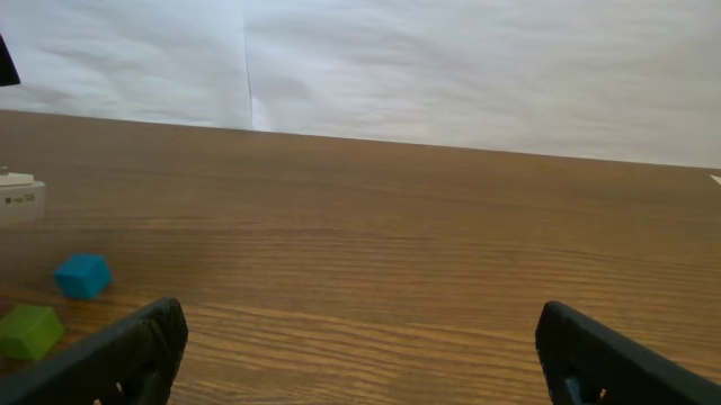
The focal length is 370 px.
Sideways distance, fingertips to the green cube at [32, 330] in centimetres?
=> left: 23.0 cm
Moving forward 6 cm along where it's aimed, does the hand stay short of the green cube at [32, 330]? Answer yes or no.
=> yes
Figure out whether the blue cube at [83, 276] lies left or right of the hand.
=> left
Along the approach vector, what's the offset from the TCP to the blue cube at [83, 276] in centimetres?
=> 16.4 cm
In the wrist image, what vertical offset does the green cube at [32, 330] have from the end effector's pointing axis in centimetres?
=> down: 12.3 cm
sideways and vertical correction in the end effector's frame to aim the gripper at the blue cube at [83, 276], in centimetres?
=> left: 23.3 cm, down: 12.2 cm
